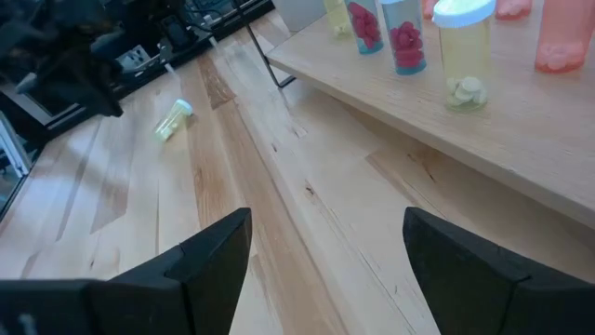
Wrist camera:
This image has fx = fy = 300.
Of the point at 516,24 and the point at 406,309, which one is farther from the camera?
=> the point at 516,24
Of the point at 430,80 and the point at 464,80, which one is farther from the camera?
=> the point at 430,80
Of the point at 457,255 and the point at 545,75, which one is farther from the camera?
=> the point at 545,75
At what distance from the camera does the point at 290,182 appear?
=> about 26.9 cm
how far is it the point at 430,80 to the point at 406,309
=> about 15.4 cm
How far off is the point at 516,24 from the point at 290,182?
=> about 21.2 cm
